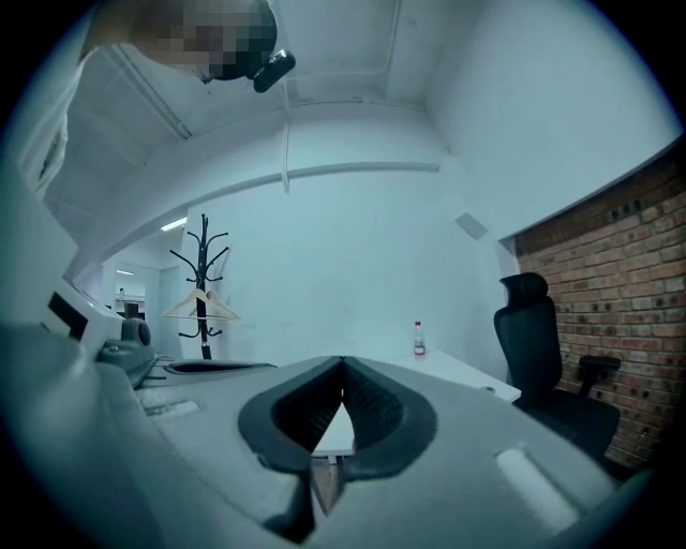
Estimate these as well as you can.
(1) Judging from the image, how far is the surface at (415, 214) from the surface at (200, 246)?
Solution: 1470 mm
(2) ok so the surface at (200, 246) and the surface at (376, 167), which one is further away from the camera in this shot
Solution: The surface at (376, 167)
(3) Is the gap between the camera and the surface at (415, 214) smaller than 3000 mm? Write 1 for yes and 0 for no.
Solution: 1
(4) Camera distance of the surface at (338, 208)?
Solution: 1104 mm
